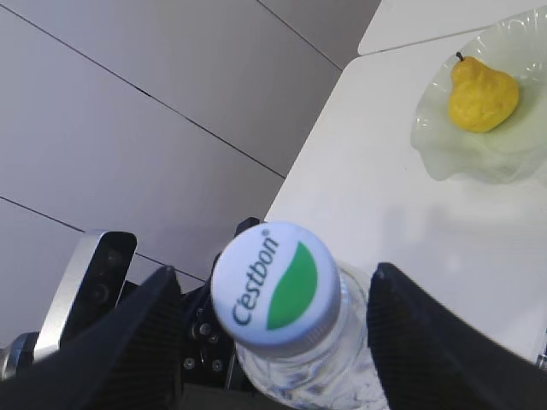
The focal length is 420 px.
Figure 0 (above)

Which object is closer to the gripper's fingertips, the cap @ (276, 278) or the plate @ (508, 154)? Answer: The cap.
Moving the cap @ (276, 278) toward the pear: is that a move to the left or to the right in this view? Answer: Right.
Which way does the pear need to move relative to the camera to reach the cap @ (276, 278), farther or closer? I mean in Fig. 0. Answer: Closer.
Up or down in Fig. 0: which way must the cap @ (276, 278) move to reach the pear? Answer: Up.
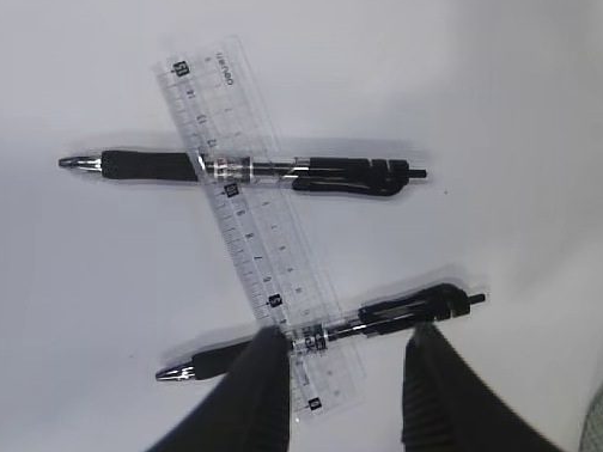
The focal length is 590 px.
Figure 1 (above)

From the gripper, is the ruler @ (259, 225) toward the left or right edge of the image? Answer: Left.
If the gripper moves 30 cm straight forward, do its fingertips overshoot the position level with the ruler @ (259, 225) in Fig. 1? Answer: Yes.
